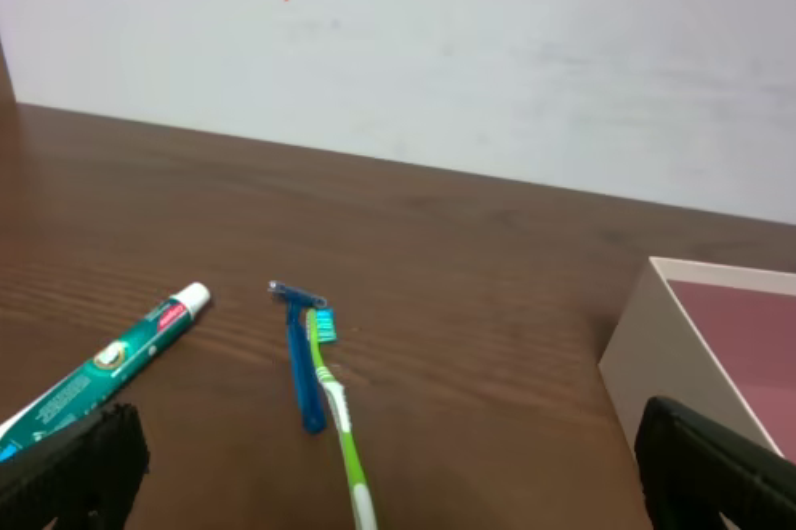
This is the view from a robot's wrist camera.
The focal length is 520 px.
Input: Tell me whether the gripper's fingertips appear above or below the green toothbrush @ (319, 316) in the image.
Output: Below.
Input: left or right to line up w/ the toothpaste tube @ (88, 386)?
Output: Left.
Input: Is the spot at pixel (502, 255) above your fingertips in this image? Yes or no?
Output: Yes.
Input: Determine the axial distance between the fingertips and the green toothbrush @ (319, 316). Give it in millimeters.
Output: 229 mm.
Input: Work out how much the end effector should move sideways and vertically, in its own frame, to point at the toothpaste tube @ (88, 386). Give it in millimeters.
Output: Left 158 mm, down 122 mm.
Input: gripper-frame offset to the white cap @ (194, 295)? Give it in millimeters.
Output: Left 122 mm, down 112 mm, forward 224 mm.
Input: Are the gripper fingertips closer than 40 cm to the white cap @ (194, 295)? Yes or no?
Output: Yes.
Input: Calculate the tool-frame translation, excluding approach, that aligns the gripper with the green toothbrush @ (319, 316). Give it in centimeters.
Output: Left 4.0 cm, down 13.1 cm.
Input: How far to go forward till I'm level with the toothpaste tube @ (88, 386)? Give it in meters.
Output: 0.147 m.
